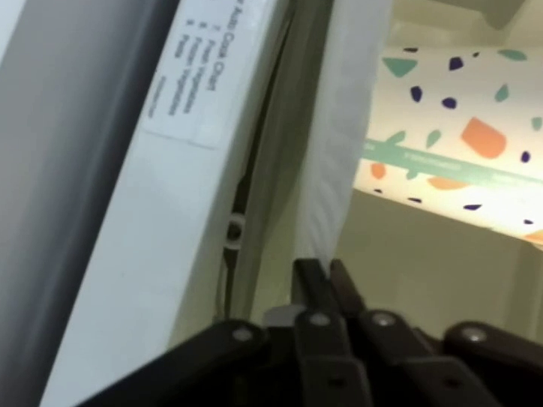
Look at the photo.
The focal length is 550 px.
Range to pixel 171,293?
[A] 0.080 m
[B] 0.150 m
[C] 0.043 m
[B]
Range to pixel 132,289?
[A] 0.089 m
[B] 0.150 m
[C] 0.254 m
[B]
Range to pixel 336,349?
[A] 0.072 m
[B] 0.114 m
[B]
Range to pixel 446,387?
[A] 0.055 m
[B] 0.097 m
[B]
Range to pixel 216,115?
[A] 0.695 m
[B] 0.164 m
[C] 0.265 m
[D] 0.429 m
[B]
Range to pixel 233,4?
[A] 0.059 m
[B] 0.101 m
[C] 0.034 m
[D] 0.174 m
[D]
